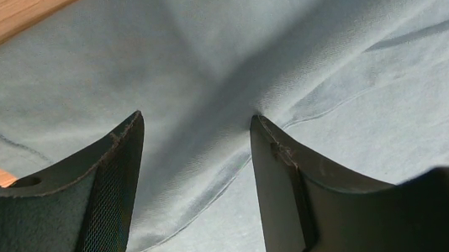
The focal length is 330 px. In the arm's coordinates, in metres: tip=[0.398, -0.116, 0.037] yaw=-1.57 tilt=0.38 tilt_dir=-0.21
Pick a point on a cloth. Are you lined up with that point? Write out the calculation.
Cloth: at (290, 3)
Where the gripper would land: (195, 93)
Error right in the picture: about 0.043 m
Error up in the picture: about 0.047 m
Picture right, in the arm's axes = (cos(yaw), sin(yaw)) = (cos(-1.57), sin(-1.57)) = (0.001, -1.000)
Picture up, in the arm's axes = (-sin(yaw), cos(yaw)) = (1.000, 0.001)
Move = error right * picture right + error up * picture up = 0.043 * (0.001, -1.000) + 0.047 * (1.000, 0.001) = (0.047, -0.043) m
Goal = tip + move = (0.398, -0.116) + (0.047, -0.043) = (0.445, -0.159) m
Length of the move = sqrt(0.047^2 + (-0.043)^2) = 0.064 m
Lined up (within 0.02 m)? 0.064 >= 0.02, so no
